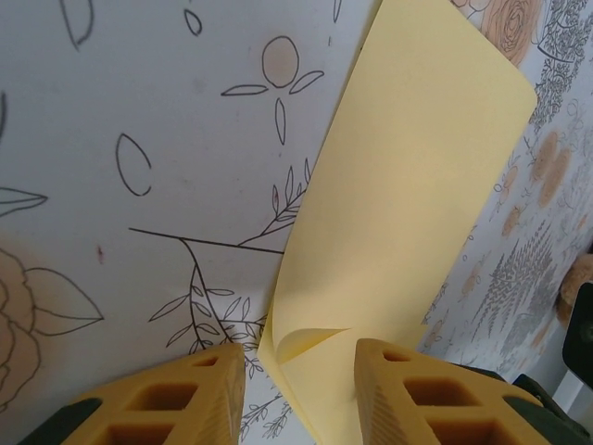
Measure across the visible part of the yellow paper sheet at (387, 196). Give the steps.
Physical size: about 12.8 cm
Endpoints: (287, 397), (472, 27)
Size in the image = sqrt((472 - 287)^2 + (397 - 27)^2) = 414 px
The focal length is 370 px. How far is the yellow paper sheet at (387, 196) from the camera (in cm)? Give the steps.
Depth = focal length * physical size / size in the image = 370 * 12.8 / 414 = 11.4 cm
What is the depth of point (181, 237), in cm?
7.1
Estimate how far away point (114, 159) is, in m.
0.058
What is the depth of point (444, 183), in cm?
13.3
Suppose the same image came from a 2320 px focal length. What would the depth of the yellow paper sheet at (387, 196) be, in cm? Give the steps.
Depth = focal length * physical size / size in the image = 2320 * 12.8 / 414 = 71.7 cm
